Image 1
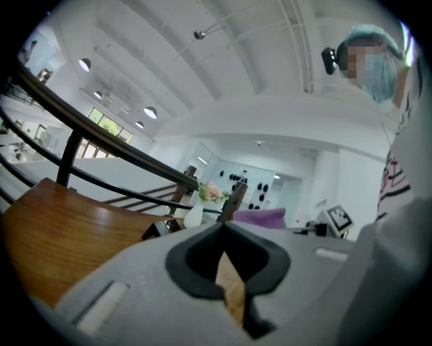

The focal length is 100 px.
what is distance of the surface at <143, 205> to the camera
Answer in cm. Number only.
176
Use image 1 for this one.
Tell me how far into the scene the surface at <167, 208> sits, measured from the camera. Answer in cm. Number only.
222
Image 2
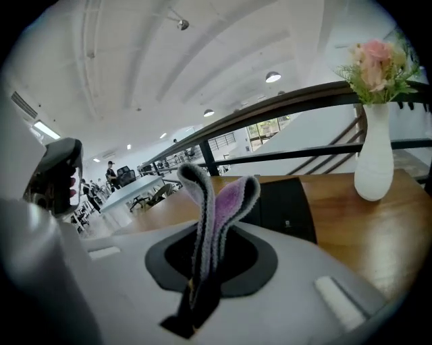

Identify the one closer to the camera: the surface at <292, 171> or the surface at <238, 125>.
surface at <238, 125>
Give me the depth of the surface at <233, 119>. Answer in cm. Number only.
45
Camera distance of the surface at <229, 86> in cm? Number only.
439
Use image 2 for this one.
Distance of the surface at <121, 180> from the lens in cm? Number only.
235
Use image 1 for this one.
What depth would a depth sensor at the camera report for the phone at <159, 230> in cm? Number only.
29
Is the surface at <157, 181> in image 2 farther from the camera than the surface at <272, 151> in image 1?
No.
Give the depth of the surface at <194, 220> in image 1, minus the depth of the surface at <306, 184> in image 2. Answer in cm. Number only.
33
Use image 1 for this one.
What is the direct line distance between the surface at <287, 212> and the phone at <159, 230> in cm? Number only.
397
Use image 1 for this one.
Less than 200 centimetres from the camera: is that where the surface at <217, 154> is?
No.
